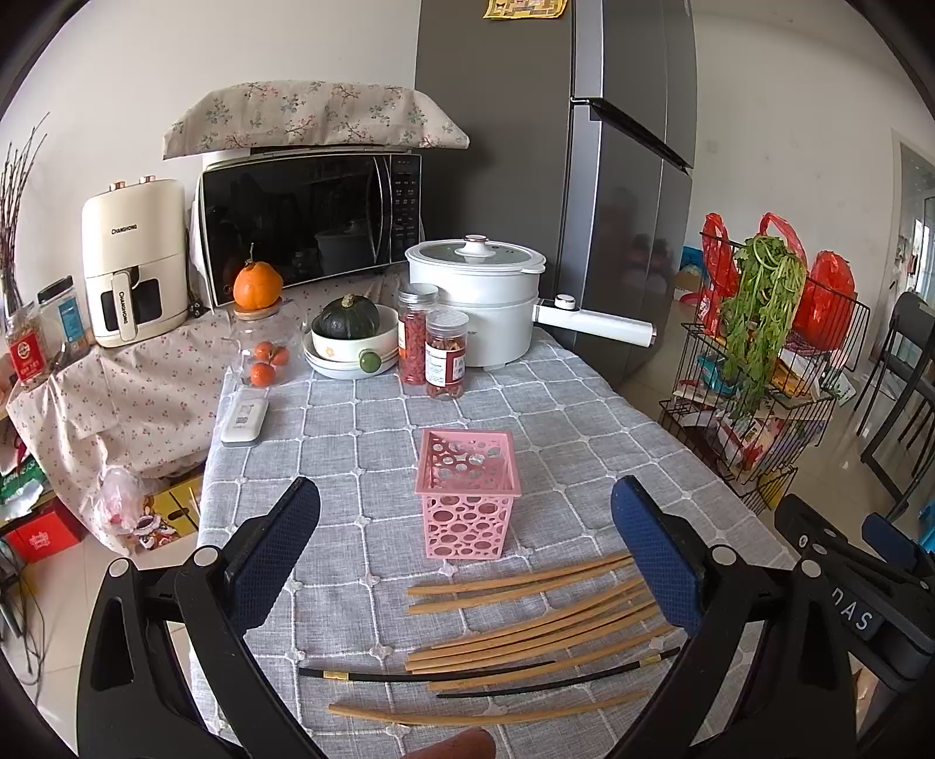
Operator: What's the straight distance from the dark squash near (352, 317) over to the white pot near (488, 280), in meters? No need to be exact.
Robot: That's roughly 0.22 m.
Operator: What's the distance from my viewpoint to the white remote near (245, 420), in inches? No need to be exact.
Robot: Looks like 17 in.
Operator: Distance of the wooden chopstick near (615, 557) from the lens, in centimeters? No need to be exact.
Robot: Maybe 30 cm.
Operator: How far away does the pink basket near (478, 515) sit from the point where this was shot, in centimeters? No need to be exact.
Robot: Roughly 27 cm.
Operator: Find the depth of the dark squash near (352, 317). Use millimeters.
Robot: It's roughly 543 mm from the lens.
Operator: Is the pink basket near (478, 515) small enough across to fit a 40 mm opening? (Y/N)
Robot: N
